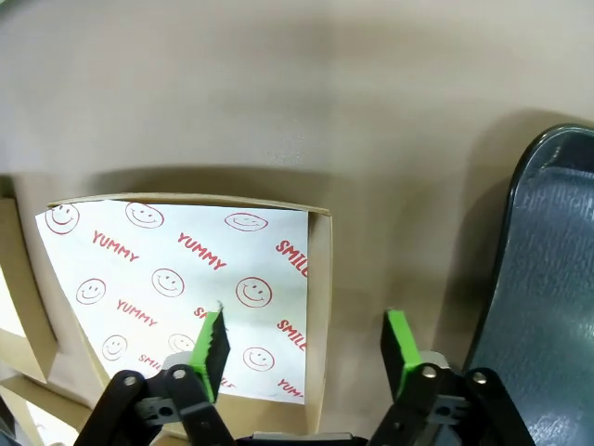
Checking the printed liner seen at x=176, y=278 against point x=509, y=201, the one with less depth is point x=509, y=201.
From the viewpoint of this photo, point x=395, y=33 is 11.2 cm away.
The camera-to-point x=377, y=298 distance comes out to 15.5 cm.
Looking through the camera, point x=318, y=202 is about 14.1 cm away.
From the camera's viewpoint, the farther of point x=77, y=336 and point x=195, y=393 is point x=77, y=336.
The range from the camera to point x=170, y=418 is 8.8 cm.
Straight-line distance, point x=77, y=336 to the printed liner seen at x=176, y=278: 11.5 cm.
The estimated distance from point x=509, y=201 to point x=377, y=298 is 7.6 cm.
